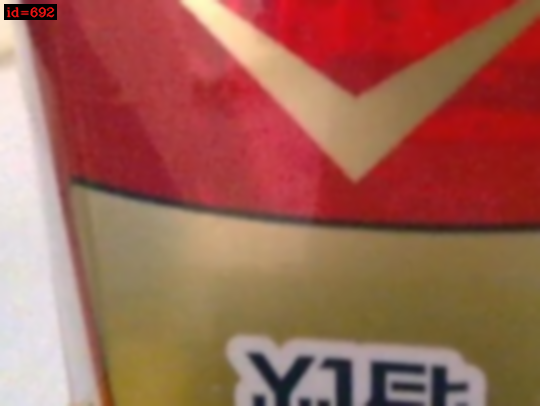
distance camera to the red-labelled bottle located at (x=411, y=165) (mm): 57
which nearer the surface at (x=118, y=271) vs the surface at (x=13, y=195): surface at (x=118, y=271)
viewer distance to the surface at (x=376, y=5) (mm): 55
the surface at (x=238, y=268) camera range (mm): 61
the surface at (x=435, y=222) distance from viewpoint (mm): 57
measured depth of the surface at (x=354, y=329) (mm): 60
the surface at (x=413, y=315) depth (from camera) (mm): 59
